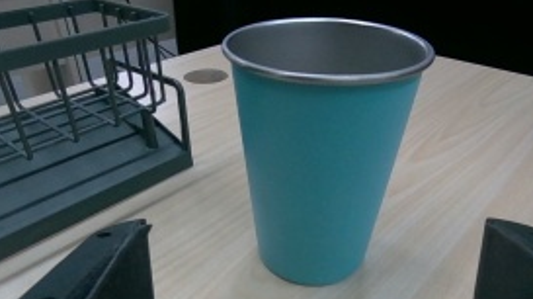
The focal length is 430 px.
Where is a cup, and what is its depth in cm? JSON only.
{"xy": [323, 143], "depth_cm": 15.9}
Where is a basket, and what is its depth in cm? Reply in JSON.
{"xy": [4, 131], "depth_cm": 27.4}
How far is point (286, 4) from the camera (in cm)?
134.4
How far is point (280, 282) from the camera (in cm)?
21.8
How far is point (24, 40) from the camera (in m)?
1.36
